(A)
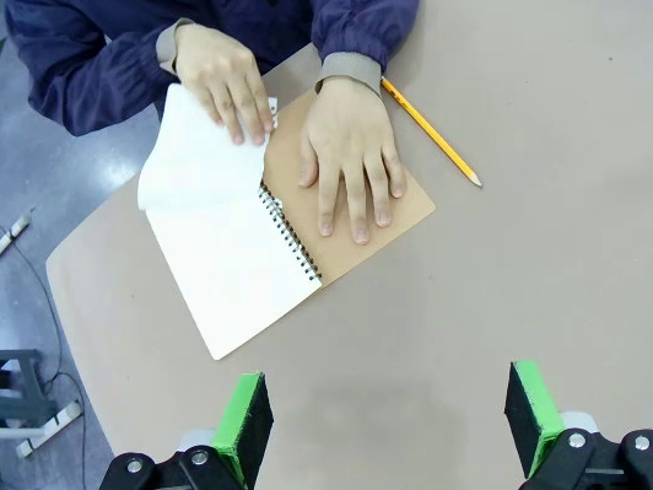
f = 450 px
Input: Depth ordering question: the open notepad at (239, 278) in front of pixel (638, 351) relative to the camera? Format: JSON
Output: {"value": false}
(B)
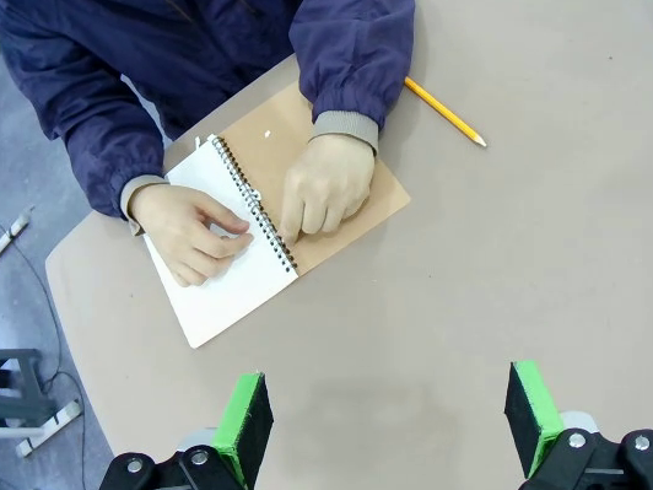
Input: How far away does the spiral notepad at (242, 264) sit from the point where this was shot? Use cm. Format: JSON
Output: {"value_cm": 46.6}
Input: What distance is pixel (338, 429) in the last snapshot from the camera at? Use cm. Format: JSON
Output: {"value_cm": 40.1}
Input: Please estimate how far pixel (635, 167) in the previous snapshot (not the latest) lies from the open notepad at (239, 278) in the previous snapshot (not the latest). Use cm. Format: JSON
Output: {"value_cm": 43.7}
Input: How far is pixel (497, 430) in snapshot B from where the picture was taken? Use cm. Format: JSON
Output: {"value_cm": 36.2}
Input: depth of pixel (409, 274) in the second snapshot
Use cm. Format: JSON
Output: {"value_cm": 42.0}
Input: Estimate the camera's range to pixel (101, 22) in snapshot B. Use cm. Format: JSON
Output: {"value_cm": 43.4}
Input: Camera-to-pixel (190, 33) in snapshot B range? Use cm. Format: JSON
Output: {"value_cm": 50.1}
